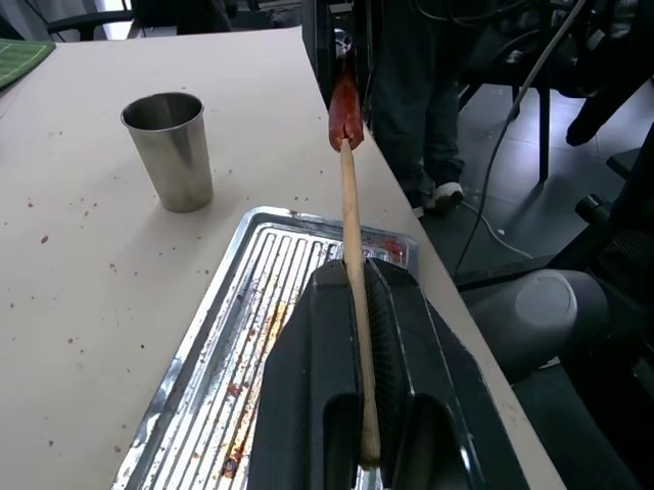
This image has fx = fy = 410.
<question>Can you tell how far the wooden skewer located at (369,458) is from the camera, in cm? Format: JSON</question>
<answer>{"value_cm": 6.6}</answer>
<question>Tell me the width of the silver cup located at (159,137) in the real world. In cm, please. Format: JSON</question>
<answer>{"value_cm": 4.8}</answer>
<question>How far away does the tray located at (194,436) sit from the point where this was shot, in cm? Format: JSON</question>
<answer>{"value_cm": 20.1}</answer>
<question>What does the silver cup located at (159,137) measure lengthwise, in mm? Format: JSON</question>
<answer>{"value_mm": 94}</answer>
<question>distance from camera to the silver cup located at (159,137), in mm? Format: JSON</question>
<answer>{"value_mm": 287}</answer>
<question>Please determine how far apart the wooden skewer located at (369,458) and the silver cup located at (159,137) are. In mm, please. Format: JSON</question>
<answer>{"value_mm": 277}</answer>
